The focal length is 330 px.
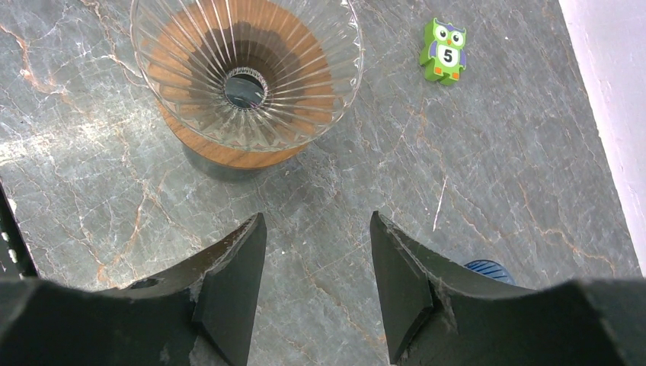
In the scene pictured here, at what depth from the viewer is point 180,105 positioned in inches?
6.32

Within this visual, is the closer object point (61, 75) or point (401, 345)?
point (401, 345)

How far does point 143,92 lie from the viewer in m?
0.299

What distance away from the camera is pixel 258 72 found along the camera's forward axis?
200 mm

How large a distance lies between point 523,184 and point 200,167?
0.405 meters

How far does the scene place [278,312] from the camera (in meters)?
0.324

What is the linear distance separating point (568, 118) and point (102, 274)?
1.983ft

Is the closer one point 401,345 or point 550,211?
point 401,345

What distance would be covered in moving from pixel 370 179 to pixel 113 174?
0.819 ft

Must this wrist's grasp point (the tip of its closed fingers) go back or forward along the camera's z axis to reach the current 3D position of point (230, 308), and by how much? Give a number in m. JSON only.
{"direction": "back", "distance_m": 0.058}

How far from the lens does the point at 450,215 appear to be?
15.60 inches

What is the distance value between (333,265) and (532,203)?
29.5cm

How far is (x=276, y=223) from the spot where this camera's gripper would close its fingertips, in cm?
18.6

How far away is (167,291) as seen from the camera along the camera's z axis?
65mm

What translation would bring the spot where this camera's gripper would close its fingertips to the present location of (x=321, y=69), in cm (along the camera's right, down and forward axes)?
(0.2, -7.9, 2.9)

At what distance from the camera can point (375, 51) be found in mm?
377

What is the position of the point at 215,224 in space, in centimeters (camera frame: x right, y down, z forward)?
(-10.0, 3.8, 31.1)

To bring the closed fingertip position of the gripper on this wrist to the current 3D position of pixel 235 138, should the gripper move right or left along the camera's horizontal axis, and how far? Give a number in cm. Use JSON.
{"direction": "left", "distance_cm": 4.0}

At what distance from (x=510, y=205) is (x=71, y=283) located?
1.589 ft

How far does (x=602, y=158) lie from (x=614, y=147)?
3.1cm

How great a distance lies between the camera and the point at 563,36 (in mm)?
480

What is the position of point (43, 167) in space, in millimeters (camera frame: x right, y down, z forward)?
(-230, -14, 271)

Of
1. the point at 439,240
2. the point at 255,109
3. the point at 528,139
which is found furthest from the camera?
the point at 528,139

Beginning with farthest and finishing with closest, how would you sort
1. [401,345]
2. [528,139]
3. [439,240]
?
[528,139] → [439,240] → [401,345]

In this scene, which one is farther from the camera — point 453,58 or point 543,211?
point 543,211

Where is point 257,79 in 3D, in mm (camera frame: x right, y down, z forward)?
(-39, -64, 203)

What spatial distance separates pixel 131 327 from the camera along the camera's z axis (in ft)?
0.161
